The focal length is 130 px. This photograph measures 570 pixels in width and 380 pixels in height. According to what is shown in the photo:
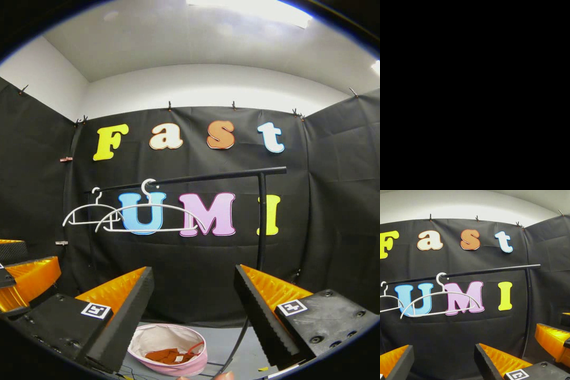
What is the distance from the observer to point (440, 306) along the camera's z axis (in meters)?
1.02

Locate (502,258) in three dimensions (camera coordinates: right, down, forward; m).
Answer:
(0.283, -0.292, 1.209)

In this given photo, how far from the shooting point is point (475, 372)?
1.02 meters

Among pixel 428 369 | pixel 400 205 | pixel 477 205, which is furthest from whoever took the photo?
pixel 477 205

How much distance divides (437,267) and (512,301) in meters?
0.78

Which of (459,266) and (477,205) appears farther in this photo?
(477,205)

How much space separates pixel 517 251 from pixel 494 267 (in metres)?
0.35

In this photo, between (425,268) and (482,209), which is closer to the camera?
(425,268)

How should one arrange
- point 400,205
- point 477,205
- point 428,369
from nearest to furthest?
point 428,369 → point 400,205 → point 477,205

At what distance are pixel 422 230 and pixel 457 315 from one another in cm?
96.9

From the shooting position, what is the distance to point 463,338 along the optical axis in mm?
1011

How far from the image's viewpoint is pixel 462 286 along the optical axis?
1.08 metres

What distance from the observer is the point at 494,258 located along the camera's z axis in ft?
3.94

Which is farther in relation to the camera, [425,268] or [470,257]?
[470,257]

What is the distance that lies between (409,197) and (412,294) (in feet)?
4.70

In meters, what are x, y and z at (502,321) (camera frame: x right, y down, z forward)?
(0.277, 0.377, 1.141)

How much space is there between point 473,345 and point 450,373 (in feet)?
1.38

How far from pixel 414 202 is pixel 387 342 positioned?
1787mm

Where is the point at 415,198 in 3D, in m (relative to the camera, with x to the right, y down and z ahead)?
(-0.641, -1.272, 1.120)

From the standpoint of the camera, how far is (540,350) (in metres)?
0.96

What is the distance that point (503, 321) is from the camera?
114.2cm

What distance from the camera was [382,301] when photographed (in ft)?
2.80

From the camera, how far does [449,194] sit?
1.27 metres
